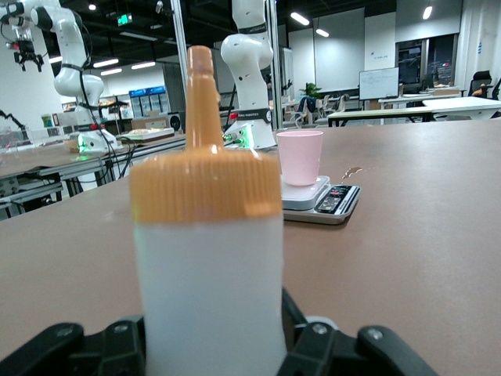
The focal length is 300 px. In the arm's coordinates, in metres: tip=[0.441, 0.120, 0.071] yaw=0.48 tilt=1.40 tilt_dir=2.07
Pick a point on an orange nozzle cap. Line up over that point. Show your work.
Orange nozzle cap: pixel (205, 168)
Where the gripper would land: below the picture
Offset right in the picture ~ 0.005 m
Offset up in the picture ~ -0.050 m (measured in the arm's xy plane; from this camera angle, the point appears above the landing spot)
Picture right, in the arm's axes = (cos(yaw), sin(yaw)) = (cos(0.48), sin(0.48)) = (0.887, 0.462)
Picture up, in the arm's axes = (-sin(yaw), cos(yaw)) = (-0.462, 0.887)
Move = offset right * picture right + offset up * picture up = 0.005 * (0.887, 0.462) + (-0.050) * (-0.462, 0.887) = (0.028, -0.042) m
New position = tip + move = (0.441, 0.120) + (0.028, -0.042) = (0.469, 0.078) m
Distance to move = sqrt(0.028**2 + (-0.042)**2) = 0.050 m
Lined up before the move (within 0.02 m)? 0.050 >= 0.02, so no
